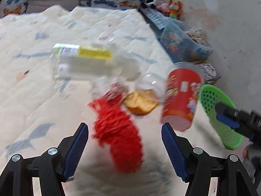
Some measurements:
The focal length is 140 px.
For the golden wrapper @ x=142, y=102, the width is 6.0cm.
